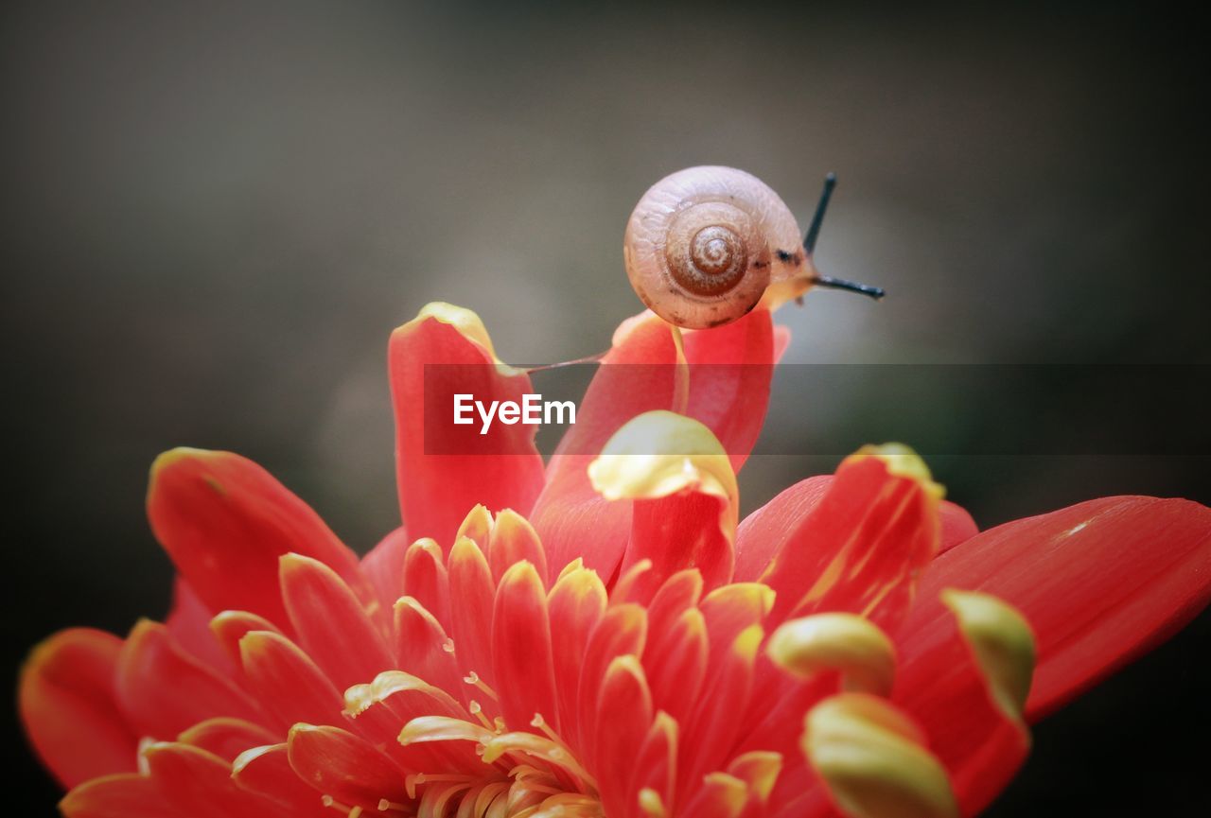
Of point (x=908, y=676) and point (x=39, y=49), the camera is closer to point (x=908, y=676).
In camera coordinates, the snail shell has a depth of 3.1 inches.
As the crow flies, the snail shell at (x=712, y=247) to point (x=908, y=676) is 1.2 inches.
